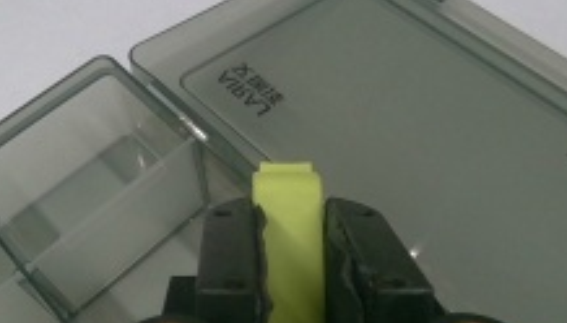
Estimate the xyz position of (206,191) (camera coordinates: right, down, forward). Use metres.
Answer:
(-0.027, 0.011, 0.198)

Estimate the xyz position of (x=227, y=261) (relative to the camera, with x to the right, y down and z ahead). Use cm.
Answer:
(-0.8, 1.4, 7.9)

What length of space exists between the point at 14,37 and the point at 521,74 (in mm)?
218

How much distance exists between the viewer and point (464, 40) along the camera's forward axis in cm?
24.6

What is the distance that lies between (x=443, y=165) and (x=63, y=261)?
0.14 m

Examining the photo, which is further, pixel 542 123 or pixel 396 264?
pixel 542 123

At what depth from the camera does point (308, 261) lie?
0.299 feet

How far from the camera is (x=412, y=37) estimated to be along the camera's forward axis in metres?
0.25

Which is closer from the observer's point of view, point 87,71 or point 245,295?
point 245,295

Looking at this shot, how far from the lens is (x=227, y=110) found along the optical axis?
0.706ft

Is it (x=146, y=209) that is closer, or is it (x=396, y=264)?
(x=396, y=264)

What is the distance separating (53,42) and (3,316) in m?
0.14

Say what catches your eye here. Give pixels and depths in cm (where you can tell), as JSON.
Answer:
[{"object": "open smoke-grey compartment box", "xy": [3, 277]}, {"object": "flat yellow-green strip", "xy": [292, 316], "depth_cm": 8.9}]

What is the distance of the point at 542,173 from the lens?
214 mm

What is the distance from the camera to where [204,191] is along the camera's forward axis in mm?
197

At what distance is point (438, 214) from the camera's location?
0.20 meters

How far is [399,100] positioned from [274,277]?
154 mm

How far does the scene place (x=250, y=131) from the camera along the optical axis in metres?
0.22
